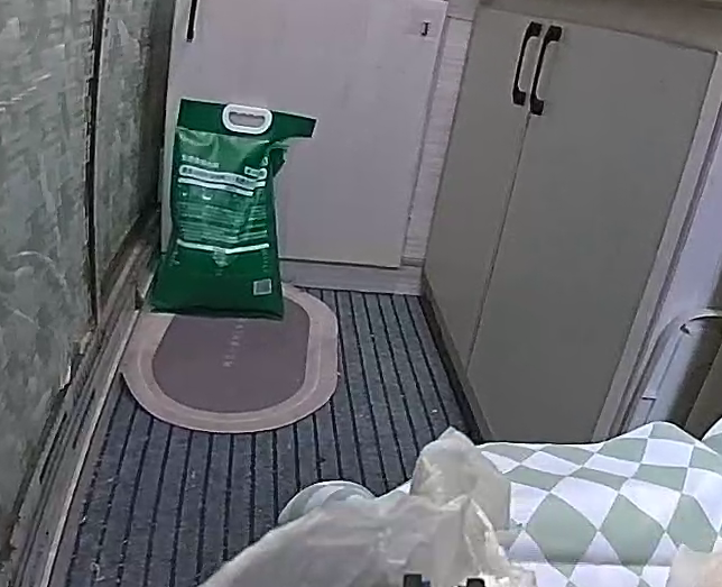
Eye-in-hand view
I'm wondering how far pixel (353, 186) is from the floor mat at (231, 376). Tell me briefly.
The straight-line distance between the floor mat at (231, 376) and pixel (353, 186) is 50.0 cm.
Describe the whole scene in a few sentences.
A green bag with a white handle stands in the corner of a small room, in front of pale cupboard doors and partly on an oval mat. The floor has a dark ribbed covering, and there is a patterned wall on the left and a cabinet with dark handles on the right. Checkered fabric and a crumpled translucent plastic bag fill the lower foreground.
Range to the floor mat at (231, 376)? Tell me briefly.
The distance from the camera to the floor mat at (231, 376) is 116.7 cm.
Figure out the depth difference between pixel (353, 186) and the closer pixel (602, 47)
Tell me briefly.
In this image, pixel (353, 186) is behind pixel (602, 47) by roughly 70.1 cm.
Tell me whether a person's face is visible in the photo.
No, no face is visible.
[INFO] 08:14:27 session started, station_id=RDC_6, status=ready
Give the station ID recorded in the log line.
RDC_6
